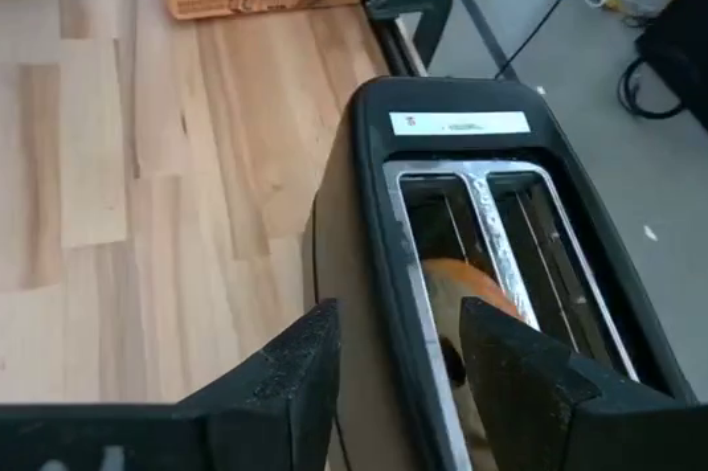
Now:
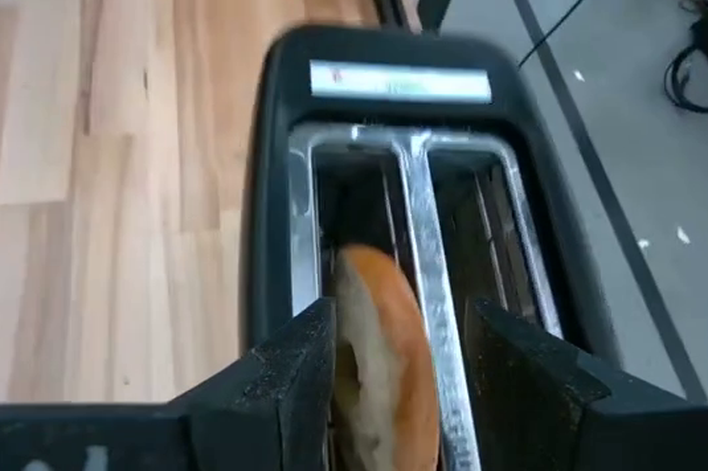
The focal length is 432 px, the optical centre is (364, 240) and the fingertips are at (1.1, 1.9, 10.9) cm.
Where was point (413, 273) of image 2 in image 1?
[494, 277]
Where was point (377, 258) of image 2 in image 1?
[468, 269]
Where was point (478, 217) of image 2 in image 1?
[525, 228]
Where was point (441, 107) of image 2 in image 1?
[492, 142]
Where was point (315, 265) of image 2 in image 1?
[423, 278]
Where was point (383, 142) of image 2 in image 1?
[451, 172]
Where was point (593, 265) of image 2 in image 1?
[631, 259]
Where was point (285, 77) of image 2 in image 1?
[371, 126]
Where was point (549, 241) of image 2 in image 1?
[593, 244]
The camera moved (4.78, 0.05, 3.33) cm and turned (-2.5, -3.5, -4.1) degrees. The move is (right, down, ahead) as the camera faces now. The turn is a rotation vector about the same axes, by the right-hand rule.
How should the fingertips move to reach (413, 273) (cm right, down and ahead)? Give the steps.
In image 1: (494, 277)
Lens distortion: small
Without the rotation = (494, 277) rotated by (2.5, 3.5, 4.1) degrees = (520, 269)
Shift in x = 520 - 413 = 107 px
Pixels from centre = 520 - 364 = 156 px
Depth = (focal length * move right - pixels from centre * move ahead) / shift = (432 * 4.78 - 156 * 3.33) / 107 = (2064.96 - 519.48) / 107 = 1545.48 / 107 = 14.4 cm
Right of the camera = (x - centre x) * depth / focal length = (413 - 364) * 14.4 / 432 = 1.6 cm
Down from the camera = (y - centre y) * depth / focal length = (273 - 240) * 14.4 / 432 = 1.1 cm
Offset = (right, down, depth) - fingertips = (1.6, 1.1, 14.4) - (1.1, 1.9, 10.9) = (0.5, -0.8, 3.5) cm
Would closing now pinch that exact spot? no
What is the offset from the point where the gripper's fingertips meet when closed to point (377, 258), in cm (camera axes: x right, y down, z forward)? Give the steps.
In image 1: (468, 269)
Lens distortion: small
Without the rotation = (468, 269) rotated by (2.5, 3.5, 4.1) degrees = (494, 259)
Shift in x = 494 - 377 = 117 px
Pixels from centre = 494 - 364 = 130 px
Depth = (focal length * move right - pixels from centre * move ahead) / shift = (432 * 4.78 - 130 * 3.33) / 117 = (2064.96 - 432.9) / 117 = 1632.06 / 117 = 13.9 cm
Right of the camera = (x - centre x) * depth / focal length = (377 - 364) * 13.9 / 432 = 0.4 cm
Down from the camera = (y - centre y) * depth / focal length = (258 - 240) * 13.9 / 432 = 0.6 cm
Offset = (right, down, depth) - fingertips = (0.4, 0.6, 13.9) - (1.1, 1.9, 10.9) = (-0.7, -1.3, 3.0) cm
Would closing now pinch that exact spot? no
